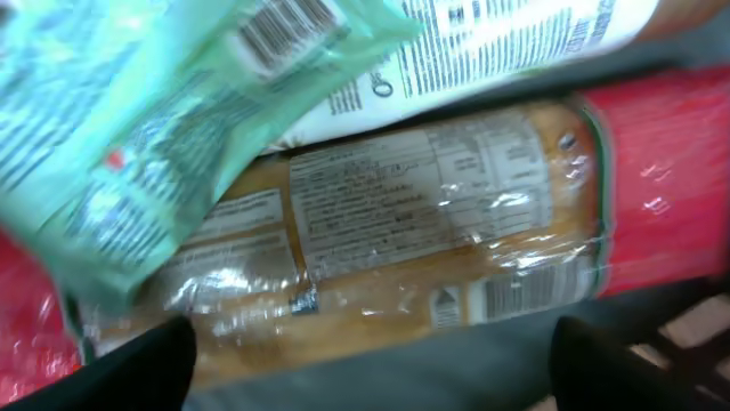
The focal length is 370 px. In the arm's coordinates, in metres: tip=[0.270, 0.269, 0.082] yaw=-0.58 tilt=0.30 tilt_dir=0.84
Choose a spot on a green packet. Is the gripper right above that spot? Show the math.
Green packet: pixel (219, 67)
Spot straight below the gripper: (359, 292)
Offset right in the picture ≈ -0.037 m
Offset up in the picture ≈ 0.068 m
Picture right, in the arm's axes = (cos(yaw), sin(yaw)) = (cos(-0.58), sin(-0.58)) = (0.836, -0.548)
Picture up, in the arm's axes = (-sin(yaw), cos(yaw)) = (0.548, 0.836)
Move = offset right × picture right + offset up × picture up = -0.037 × (0.836, -0.548) + 0.068 × (0.548, 0.836) = (0.006, 0.077) m
Goal = tip + move = (0.270, 0.269) + (0.006, 0.077) = (0.276, 0.346) m
Length of the move = √(0.006² + 0.077²) = 0.077 m
Lined up (within 0.02 m)? 0.077 ≥ 0.02, so no
